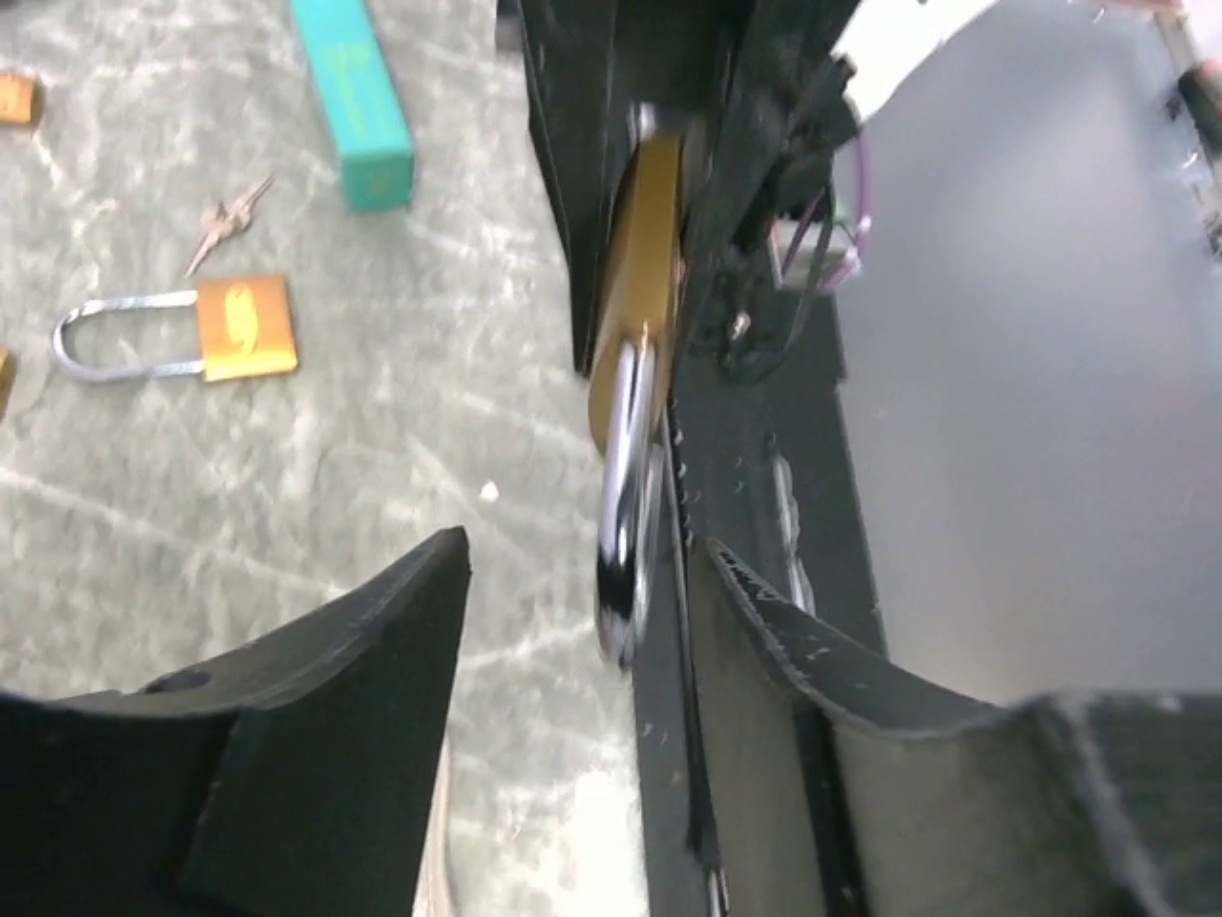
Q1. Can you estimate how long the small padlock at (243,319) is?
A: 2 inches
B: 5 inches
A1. B

